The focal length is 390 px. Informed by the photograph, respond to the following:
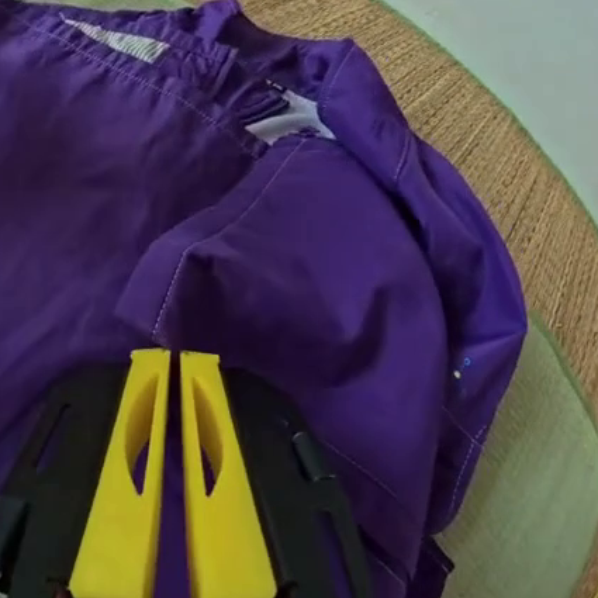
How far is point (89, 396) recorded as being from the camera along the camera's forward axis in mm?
83

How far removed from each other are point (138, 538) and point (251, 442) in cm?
3.4

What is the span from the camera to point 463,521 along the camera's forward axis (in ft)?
0.86

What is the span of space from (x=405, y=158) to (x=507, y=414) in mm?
214

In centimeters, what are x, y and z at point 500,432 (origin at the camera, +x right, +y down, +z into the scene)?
(17.1, 9.9, 30.0)

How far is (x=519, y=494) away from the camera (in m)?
0.29

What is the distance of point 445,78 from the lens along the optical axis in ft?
1.44

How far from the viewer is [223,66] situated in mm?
291

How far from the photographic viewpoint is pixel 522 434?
311 mm

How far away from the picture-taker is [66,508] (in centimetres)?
5.7

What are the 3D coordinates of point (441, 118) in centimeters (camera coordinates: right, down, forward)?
(15.9, -19.0, 40.2)

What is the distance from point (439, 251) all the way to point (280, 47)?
0.749 feet

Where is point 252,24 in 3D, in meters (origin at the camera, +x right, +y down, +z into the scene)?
(-0.026, -0.267, 0.340)

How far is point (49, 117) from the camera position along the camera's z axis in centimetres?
22.2

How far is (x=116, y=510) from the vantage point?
0.06m

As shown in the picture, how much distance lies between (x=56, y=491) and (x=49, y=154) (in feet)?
0.77
